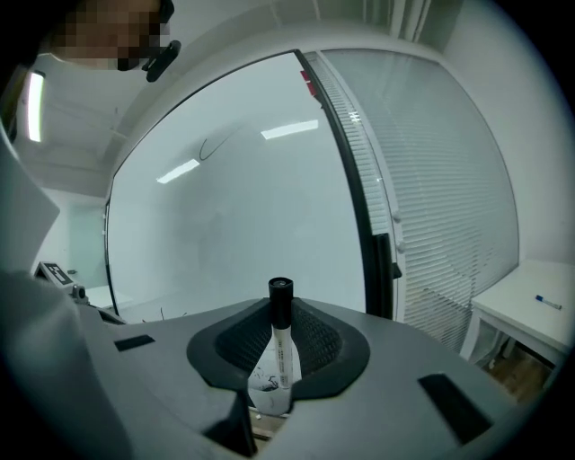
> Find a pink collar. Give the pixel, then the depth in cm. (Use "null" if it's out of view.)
null
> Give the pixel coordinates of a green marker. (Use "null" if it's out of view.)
null
